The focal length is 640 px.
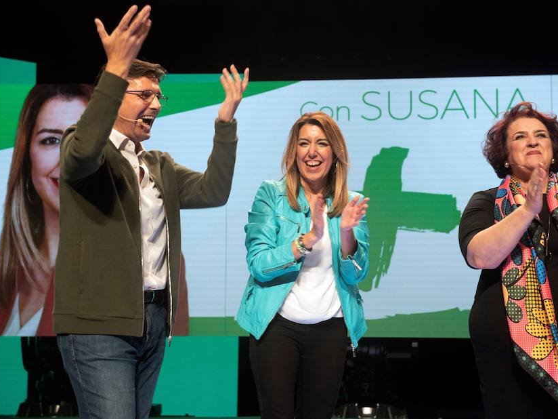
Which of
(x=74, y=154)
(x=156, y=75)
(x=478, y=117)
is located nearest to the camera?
(x=74, y=154)

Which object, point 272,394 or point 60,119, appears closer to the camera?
point 272,394

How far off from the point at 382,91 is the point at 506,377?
280 centimetres

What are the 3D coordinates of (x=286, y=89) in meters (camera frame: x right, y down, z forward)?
(0.05, -0.83, 4.45)

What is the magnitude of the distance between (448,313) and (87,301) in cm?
311

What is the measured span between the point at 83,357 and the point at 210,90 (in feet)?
10.3

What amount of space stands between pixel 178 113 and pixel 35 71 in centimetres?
110

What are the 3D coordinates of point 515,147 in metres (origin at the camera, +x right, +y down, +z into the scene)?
(0.80, -0.21, 2.15)

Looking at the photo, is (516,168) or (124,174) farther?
(516,168)

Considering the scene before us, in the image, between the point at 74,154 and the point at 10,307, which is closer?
the point at 74,154

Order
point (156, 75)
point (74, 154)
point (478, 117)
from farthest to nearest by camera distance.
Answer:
point (478, 117) > point (156, 75) > point (74, 154)

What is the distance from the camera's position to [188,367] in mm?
4455

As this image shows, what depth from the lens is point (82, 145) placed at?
1524mm

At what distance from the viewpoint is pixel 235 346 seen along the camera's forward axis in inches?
175

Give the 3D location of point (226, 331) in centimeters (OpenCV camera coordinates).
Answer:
(-35, 82, 434)

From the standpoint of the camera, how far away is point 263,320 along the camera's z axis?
7.02 feet

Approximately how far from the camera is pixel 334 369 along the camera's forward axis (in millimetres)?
2180

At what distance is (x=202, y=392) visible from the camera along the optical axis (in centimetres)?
443

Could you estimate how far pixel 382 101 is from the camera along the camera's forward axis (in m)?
4.38

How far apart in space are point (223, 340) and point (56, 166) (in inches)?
66.2

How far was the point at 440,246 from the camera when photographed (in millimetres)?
4311

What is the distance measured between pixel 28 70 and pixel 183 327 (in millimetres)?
2159

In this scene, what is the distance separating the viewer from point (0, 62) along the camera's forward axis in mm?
4626
